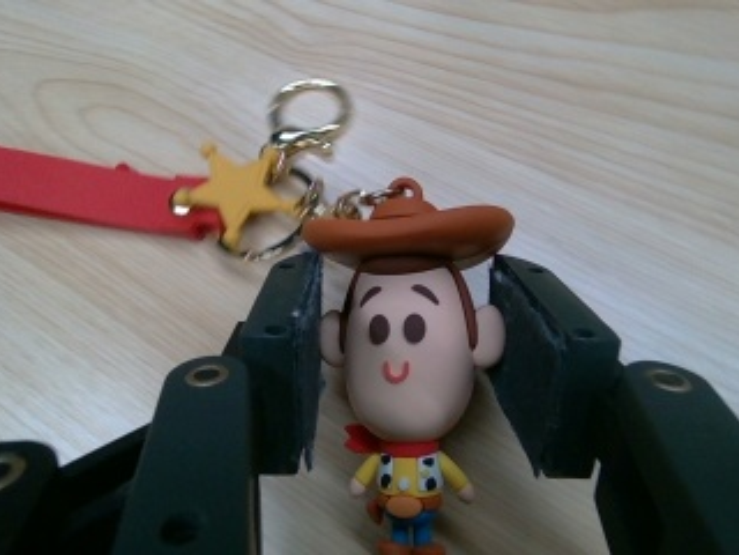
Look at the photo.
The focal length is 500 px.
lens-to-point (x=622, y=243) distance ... 12.6 centimetres
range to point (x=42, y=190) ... 13.2 centimetres
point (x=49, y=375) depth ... 12.1 centimetres
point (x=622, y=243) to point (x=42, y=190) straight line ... 15.1 centimetres
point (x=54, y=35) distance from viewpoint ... 16.8 centimetres
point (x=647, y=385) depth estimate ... 6.6 centimetres
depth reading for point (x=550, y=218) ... 13.0 centimetres
